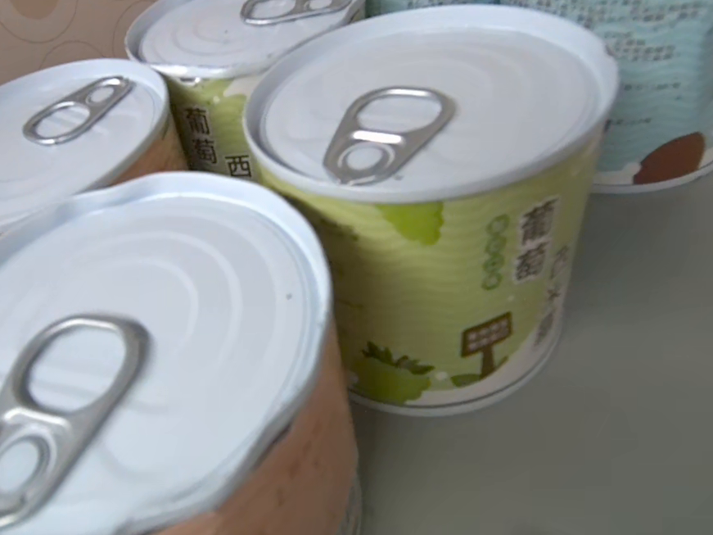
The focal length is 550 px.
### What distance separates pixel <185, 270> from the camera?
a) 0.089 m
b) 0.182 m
a

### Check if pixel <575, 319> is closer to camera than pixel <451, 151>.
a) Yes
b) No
b

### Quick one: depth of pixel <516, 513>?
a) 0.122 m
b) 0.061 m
a

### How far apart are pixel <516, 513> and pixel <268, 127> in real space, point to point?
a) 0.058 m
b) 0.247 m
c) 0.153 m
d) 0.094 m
d

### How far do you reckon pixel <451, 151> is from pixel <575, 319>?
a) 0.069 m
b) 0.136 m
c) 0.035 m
a

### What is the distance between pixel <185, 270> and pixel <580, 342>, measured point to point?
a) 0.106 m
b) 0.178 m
a

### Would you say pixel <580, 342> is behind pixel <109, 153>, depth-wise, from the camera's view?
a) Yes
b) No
a

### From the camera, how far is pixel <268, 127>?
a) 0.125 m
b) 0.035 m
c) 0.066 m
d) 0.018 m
a

